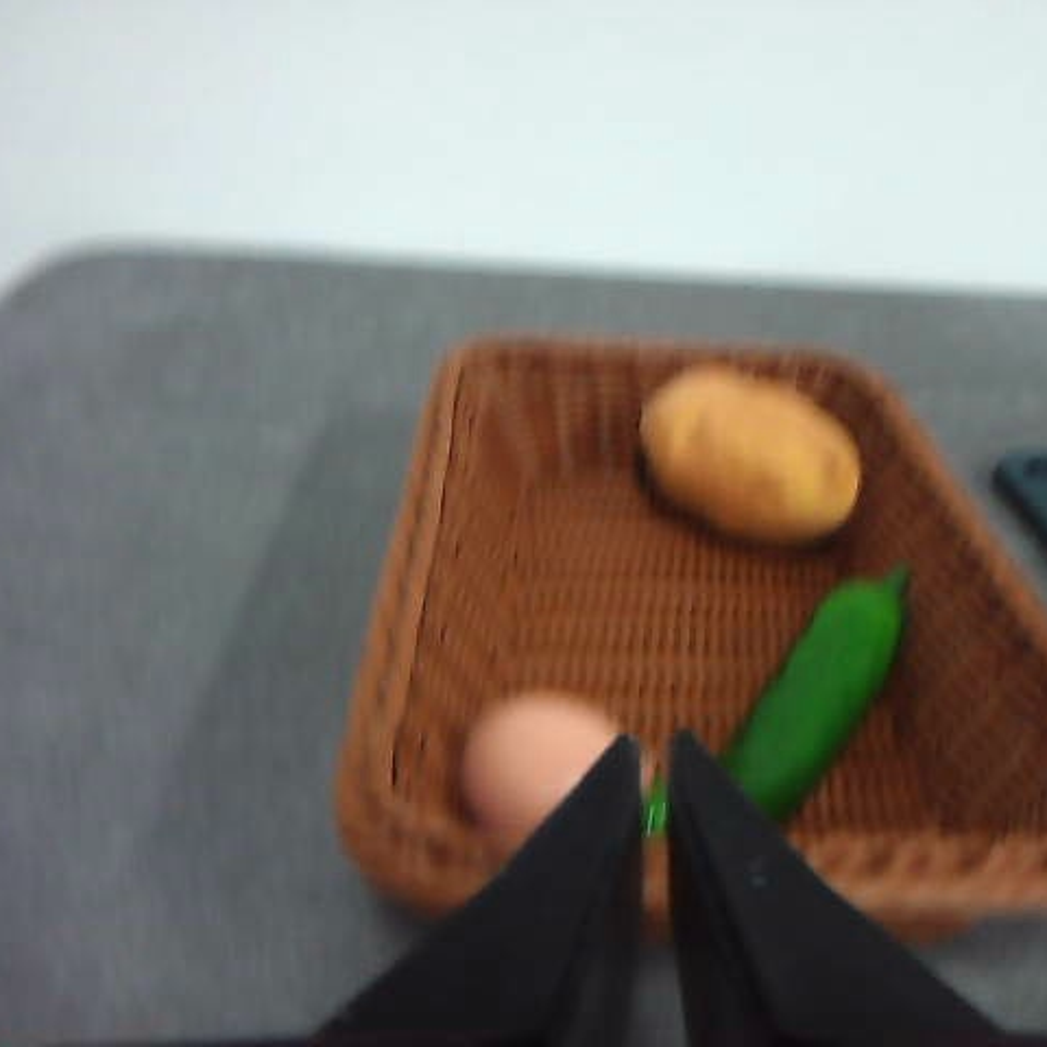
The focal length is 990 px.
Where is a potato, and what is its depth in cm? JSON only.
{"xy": [742, 452], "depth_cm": 37.6}
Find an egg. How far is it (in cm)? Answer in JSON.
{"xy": [539, 740], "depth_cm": 25.8}
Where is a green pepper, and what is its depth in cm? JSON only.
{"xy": [805, 714], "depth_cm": 28.9}
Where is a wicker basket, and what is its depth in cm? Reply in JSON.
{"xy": [995, 786], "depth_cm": 27.8}
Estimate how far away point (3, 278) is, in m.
0.68
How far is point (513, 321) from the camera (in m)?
0.63
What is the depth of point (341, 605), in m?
0.37
